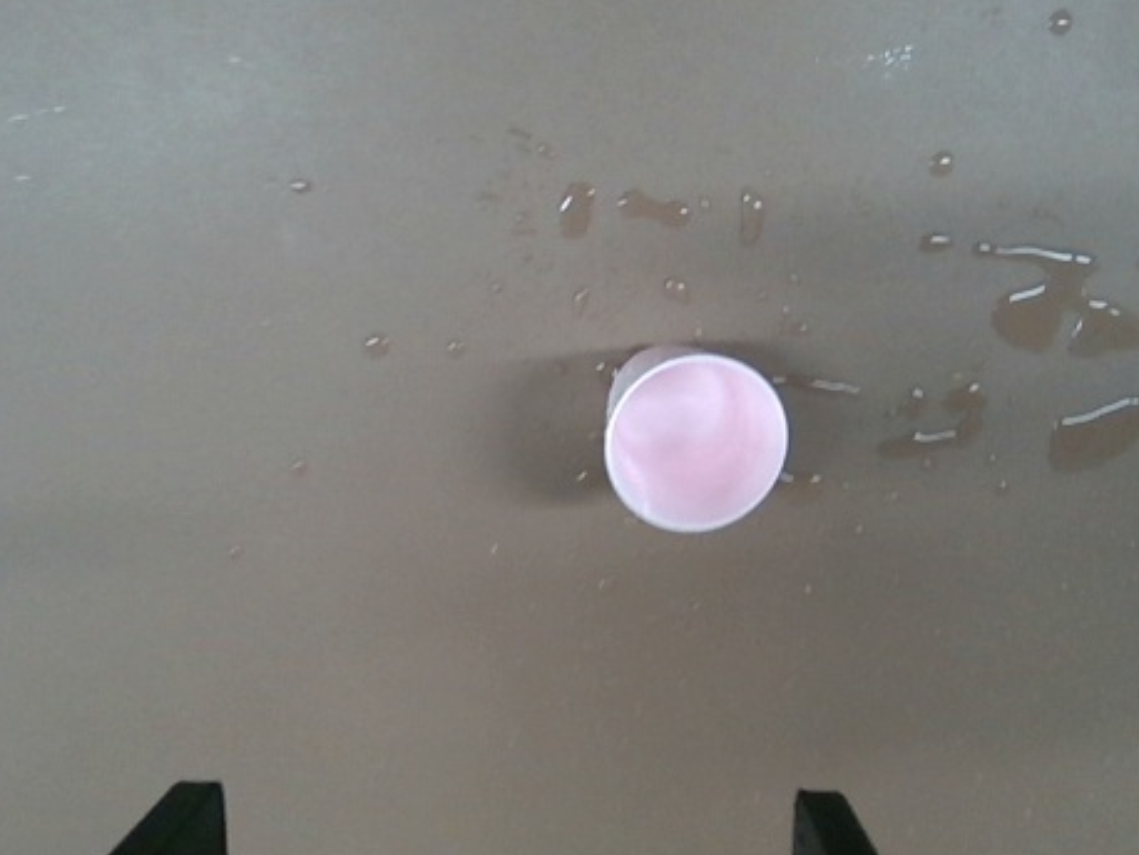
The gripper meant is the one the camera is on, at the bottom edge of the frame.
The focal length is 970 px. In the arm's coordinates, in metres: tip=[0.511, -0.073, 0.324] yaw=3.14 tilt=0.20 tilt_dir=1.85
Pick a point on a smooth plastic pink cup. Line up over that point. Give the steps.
Smooth plastic pink cup: at (695, 438)
Where the gripper would land: (512, 419)
Error right in the image ≈ 0.084 m
Error up in the image ≈ -0.001 m
Image right, in the arm's axes = (cos(yaw), sin(yaw)) = (cos(3.14), sin(3.14)) = (-1.000, 0.002)
Image up, in the arm's axes = (-sin(yaw), cos(yaw)) = (-0.002, -1.000)
Move = error right × image right + error up × image up = 0.084 × (-1.000, 0.002) + (-0.001) × (-0.002, -1.000) = (-0.084, 0.001) m
Target = tip + move = (0.511, -0.073) + (-0.084, 0.001) = (0.427, -0.072) m
Distance to move = √((-0.084)² + 0.001²) = 0.084 m
Lined up before moving (within 0.02 m)? 0.084 ≥ 0.02, so no
